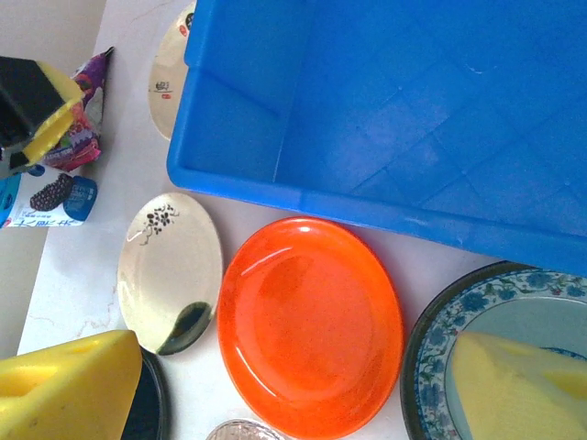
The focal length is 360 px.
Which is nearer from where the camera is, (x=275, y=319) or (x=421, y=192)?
(x=421, y=192)

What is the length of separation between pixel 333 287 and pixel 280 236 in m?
0.055

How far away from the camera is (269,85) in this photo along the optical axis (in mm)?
268

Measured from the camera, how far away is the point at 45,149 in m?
0.327

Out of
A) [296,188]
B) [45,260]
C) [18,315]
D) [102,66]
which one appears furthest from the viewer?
[18,315]

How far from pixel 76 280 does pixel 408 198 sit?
42.7 centimetres

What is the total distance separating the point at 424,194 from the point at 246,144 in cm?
12.7

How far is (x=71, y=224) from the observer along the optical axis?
0.450 meters

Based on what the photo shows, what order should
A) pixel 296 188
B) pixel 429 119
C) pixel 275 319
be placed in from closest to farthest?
pixel 296 188 → pixel 429 119 → pixel 275 319

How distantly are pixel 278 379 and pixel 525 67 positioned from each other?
25.5cm

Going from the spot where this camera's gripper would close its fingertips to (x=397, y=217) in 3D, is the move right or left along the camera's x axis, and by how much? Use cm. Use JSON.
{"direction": "right", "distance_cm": 4.0}

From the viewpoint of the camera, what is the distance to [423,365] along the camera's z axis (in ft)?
0.681

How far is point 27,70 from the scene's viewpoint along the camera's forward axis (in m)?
0.263

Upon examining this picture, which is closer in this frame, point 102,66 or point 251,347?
point 251,347

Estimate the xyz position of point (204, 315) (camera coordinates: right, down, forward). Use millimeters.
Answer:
(-74, 82, 307)

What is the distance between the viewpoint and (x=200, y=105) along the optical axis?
0.741 feet

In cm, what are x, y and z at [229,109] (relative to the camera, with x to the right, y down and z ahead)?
(-4.2, -7.5, 24.4)

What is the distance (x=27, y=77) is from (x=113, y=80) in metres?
0.223

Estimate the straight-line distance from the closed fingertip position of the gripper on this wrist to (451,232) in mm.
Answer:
72

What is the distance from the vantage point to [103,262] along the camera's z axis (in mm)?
429

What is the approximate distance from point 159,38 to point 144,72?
44 millimetres

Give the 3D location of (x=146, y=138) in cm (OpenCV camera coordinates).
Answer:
(-16.6, -9.3, 41.0)

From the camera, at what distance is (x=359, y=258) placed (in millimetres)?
233

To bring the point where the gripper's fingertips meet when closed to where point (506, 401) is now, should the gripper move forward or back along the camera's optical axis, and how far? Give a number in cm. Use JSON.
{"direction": "back", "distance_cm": 2.2}

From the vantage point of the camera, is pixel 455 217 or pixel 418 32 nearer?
pixel 455 217

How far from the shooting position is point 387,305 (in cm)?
21.9

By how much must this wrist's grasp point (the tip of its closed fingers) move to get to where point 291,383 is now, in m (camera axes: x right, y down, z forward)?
(-0.002, 0.083, 0.162)
